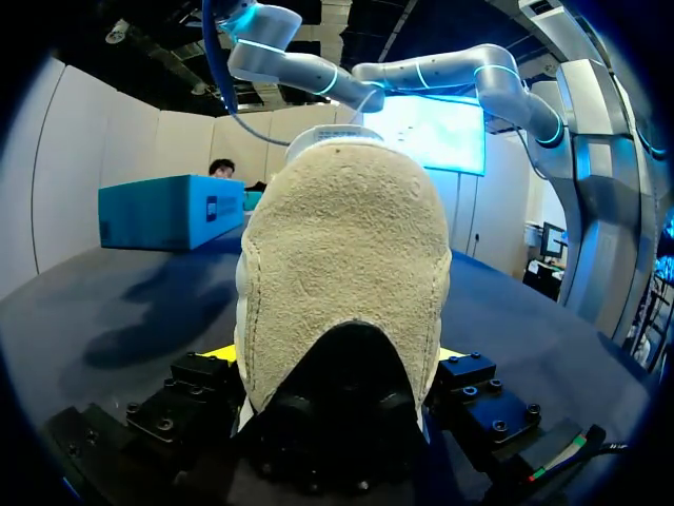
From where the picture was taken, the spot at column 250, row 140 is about 224 cm away.
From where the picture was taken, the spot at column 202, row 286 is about 23 cm away.
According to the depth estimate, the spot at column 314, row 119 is 207 cm from the camera.
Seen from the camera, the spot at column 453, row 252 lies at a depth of 54 cm.
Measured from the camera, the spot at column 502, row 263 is 219 cm away.
